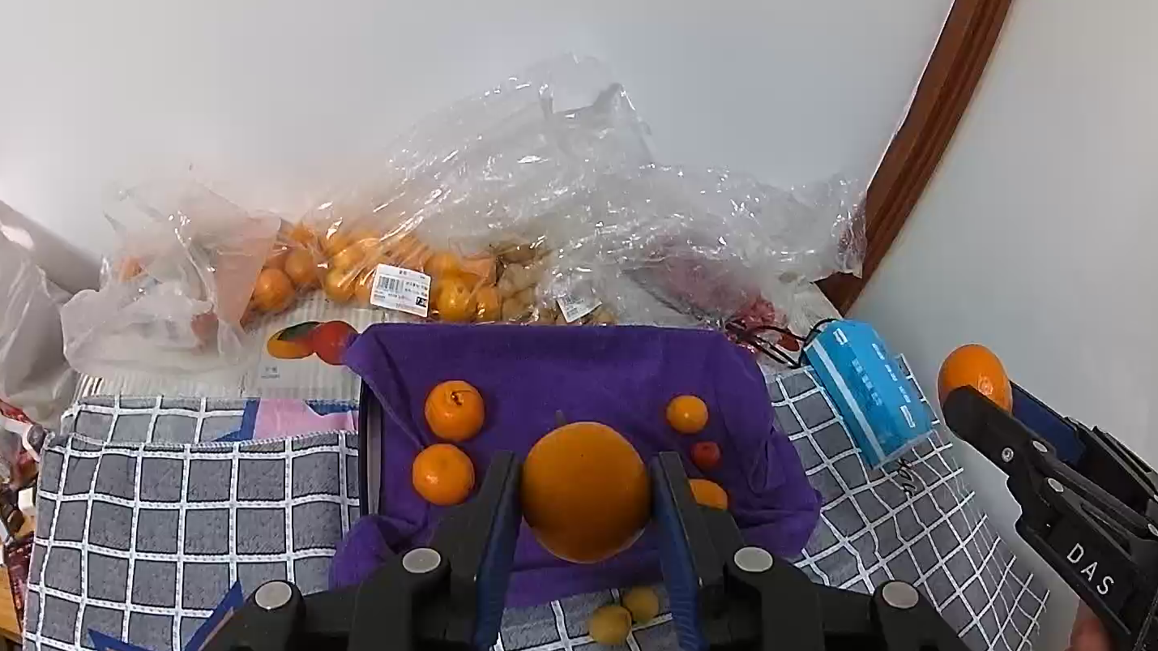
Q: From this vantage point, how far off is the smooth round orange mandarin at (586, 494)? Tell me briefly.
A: The smooth round orange mandarin at (586, 494) is at a depth of 10.2 cm.
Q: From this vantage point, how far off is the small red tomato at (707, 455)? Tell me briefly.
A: The small red tomato at (707, 455) is at a depth of 37.8 cm.
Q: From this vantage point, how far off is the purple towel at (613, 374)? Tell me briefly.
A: The purple towel at (613, 374) is at a depth of 43.1 cm.
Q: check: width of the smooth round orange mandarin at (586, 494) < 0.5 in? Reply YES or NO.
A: NO
